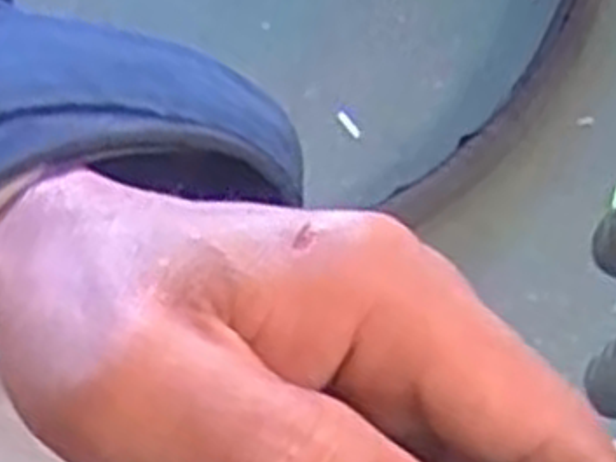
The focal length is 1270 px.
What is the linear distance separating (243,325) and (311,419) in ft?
0.07

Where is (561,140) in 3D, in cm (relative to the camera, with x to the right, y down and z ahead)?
(16.1, -5.8, 80.1)

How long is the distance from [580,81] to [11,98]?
583 mm

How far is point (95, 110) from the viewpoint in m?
0.30

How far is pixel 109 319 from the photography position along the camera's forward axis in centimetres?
22.6

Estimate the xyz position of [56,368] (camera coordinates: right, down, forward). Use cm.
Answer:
(-4.3, 2.4, 22.7)

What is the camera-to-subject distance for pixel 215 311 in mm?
227

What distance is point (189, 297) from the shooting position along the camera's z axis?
8.97 inches

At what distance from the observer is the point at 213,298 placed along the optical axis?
227mm

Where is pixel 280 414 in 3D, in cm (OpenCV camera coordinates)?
(-0.4, 3.1, 21.6)

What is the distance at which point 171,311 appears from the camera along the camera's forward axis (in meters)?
0.23

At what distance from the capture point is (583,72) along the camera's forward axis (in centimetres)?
81.8

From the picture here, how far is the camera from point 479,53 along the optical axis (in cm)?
84.6

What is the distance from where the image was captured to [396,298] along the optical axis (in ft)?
0.74
